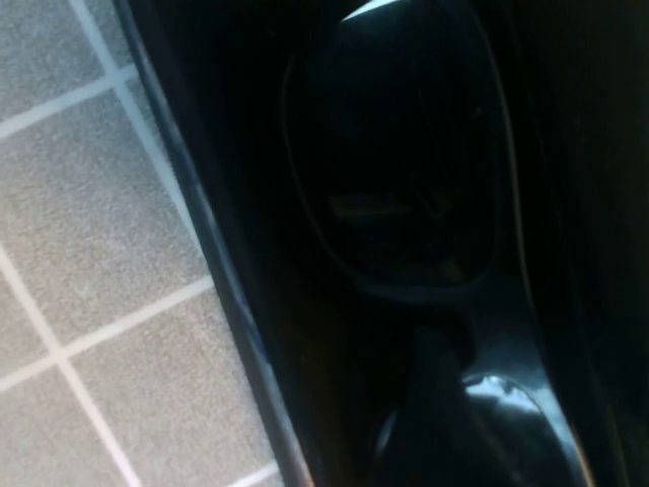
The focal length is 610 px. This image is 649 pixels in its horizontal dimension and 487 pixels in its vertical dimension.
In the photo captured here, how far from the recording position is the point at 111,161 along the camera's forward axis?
134 millimetres

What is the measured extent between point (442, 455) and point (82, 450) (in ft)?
0.315

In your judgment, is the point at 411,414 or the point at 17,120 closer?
the point at 411,414

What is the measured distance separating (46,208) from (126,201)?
1.7 cm

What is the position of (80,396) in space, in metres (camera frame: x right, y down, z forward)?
(-0.053, 0.033, 0.139)

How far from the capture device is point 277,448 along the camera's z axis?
147 mm

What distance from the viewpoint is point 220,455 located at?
0.481 ft

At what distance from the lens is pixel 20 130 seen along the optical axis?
0.130m

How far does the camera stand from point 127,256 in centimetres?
13.7

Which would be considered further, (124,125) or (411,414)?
(124,125)

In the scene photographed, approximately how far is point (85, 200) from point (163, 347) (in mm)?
37

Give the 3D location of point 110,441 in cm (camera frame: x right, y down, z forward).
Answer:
(-4.7, 4.4, 14.2)

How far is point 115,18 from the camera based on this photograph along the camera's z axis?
0.130 metres

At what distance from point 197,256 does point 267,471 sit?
0.055 meters

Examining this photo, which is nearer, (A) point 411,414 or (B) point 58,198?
(A) point 411,414

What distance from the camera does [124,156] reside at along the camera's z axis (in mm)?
134

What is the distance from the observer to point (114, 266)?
137 millimetres

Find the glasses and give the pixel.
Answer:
[406,194]
